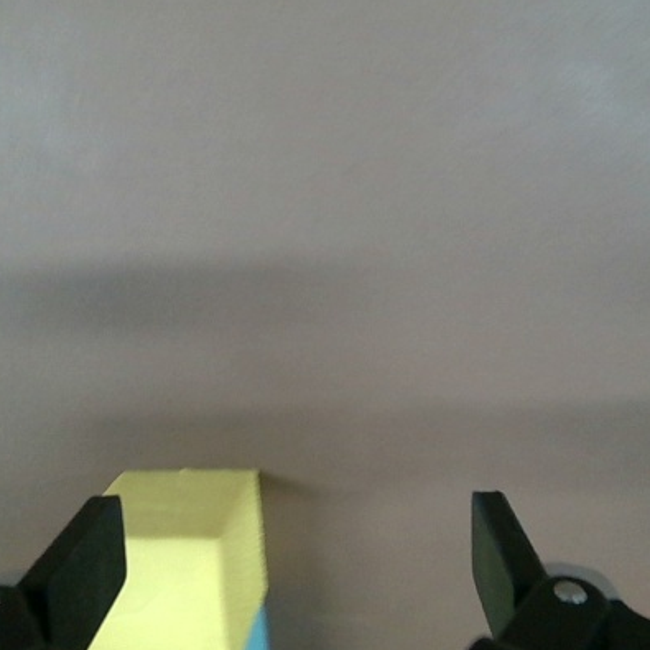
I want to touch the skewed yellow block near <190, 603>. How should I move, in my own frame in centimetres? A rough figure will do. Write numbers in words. Left four centimetres, down seven centimetres, forward six centimetres
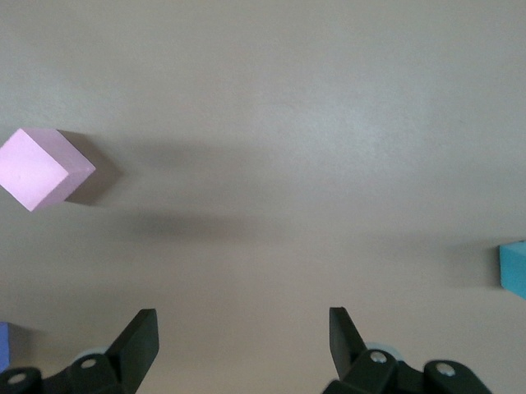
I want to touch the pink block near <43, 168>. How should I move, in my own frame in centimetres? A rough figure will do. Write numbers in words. Left twenty-one centimetres, up seven centimetres, forward sixteen centimetres
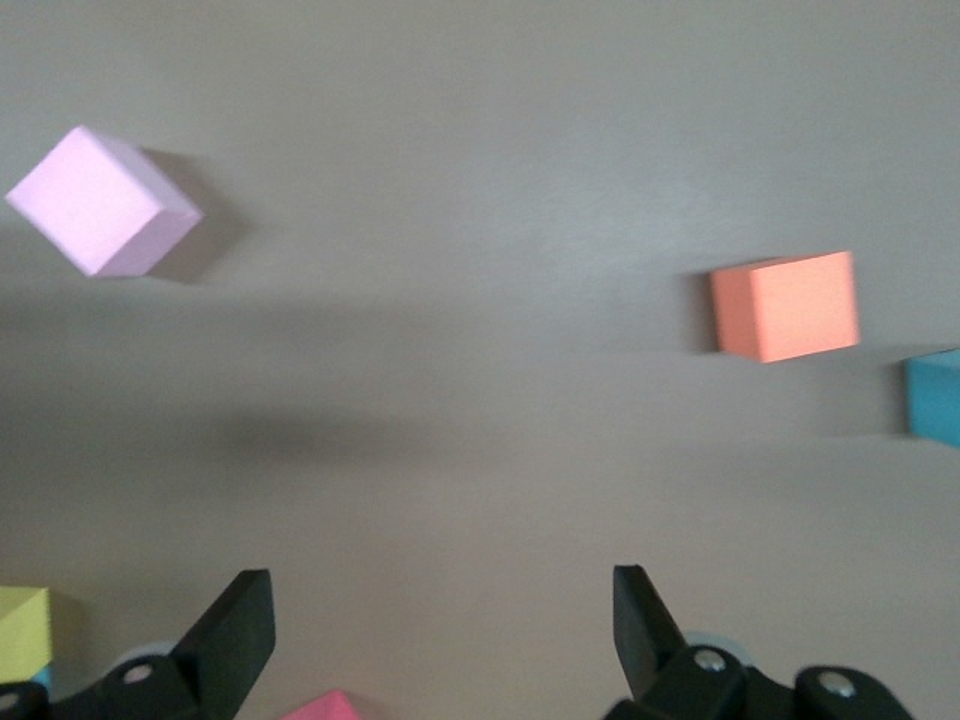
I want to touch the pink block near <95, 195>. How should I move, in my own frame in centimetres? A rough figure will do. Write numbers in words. Left twenty-one centimetres, up fourteen centimetres, forward eighteen centimetres
